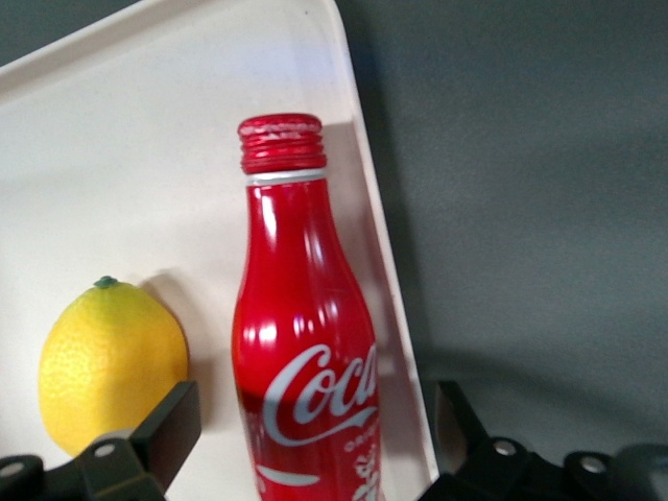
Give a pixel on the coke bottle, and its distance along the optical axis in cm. (308, 344), 12.6 cm
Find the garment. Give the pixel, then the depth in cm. No garment in view.
